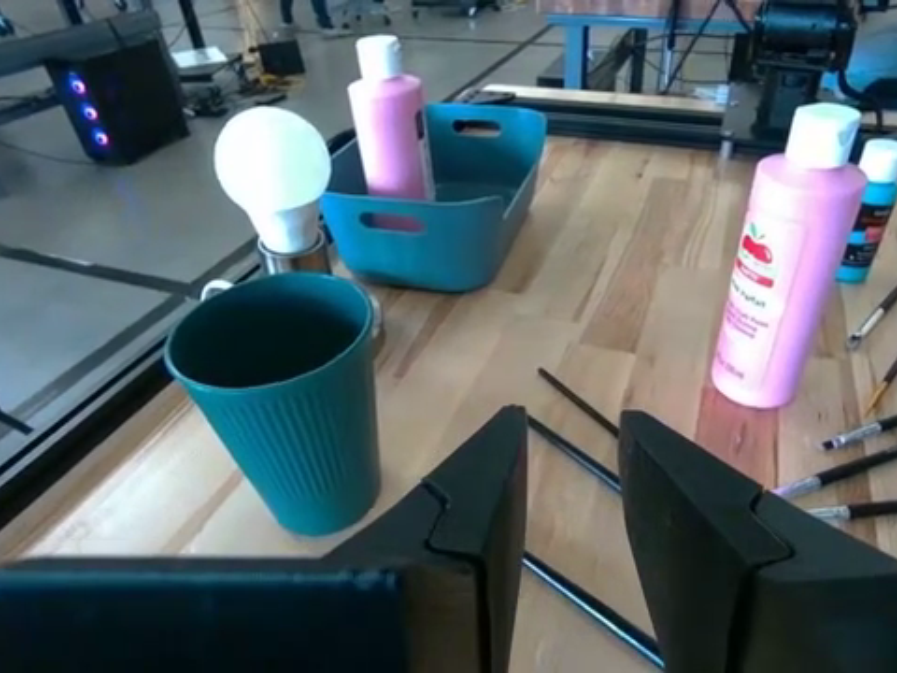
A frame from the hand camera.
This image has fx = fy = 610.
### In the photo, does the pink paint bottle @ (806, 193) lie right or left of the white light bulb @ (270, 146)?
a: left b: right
b

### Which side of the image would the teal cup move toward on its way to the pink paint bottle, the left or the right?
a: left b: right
b

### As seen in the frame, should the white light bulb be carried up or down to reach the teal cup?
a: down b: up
a

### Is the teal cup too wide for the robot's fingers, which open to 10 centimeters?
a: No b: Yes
a

